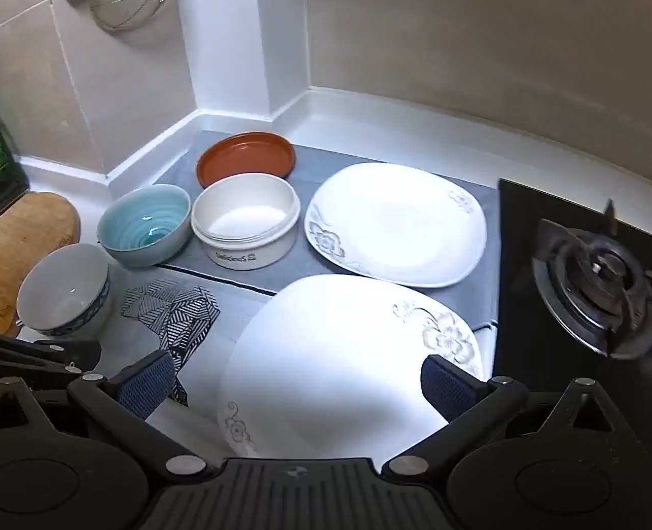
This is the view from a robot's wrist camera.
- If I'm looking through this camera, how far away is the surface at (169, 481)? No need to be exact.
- Approximately 51 millimetres.
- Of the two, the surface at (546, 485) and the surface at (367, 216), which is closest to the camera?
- The surface at (546, 485).
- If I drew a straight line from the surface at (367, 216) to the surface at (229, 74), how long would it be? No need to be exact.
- Approximately 316 millimetres.
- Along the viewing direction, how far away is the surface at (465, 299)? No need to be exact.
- Approximately 366 millimetres.
